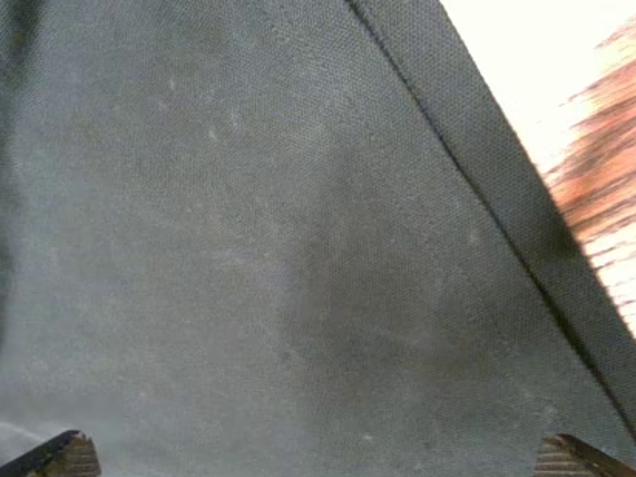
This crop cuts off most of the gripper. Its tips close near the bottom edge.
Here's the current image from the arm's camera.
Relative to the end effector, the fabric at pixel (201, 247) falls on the left.
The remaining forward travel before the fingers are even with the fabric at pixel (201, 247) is 8.3cm.
